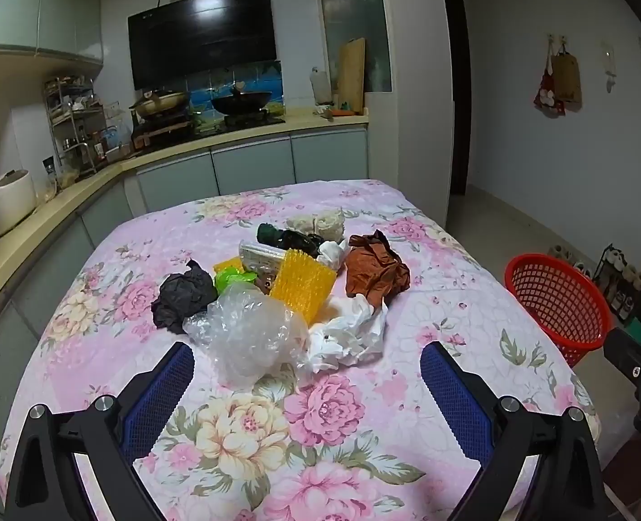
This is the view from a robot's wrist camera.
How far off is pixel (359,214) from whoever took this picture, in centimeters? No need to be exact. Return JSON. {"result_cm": 47}
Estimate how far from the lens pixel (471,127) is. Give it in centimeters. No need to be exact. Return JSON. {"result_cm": 206}
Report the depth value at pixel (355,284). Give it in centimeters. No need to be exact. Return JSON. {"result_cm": 29}
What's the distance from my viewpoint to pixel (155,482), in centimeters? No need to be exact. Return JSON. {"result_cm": 13}
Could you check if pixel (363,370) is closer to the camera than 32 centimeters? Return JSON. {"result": true}
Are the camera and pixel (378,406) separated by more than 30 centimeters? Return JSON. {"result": false}
